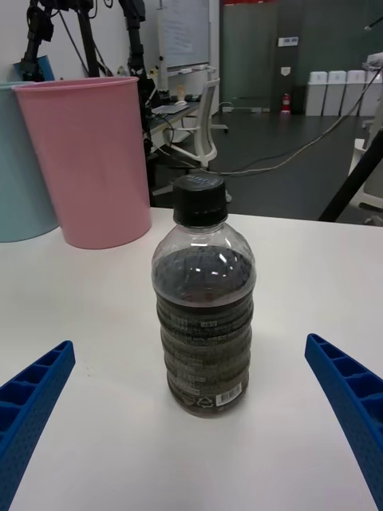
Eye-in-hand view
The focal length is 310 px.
<question>Quick check: width of the bottle near (204, 307), in m?</question>
<answer>0.061</answer>
<question>How far off is the bottle near (204, 307) from whoever took this picture, in m?</question>
<answer>0.183</answer>
